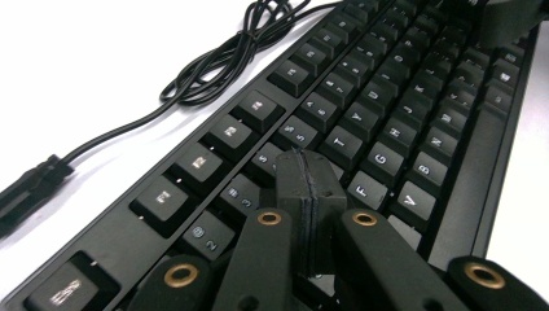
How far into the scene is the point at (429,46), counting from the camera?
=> 180 mm.
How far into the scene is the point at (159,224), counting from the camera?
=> 98 mm.
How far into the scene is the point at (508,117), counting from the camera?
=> 158 mm.
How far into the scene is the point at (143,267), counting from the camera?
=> 92 mm.
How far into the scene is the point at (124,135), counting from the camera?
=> 137 mm.
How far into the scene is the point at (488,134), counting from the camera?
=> 144 mm.
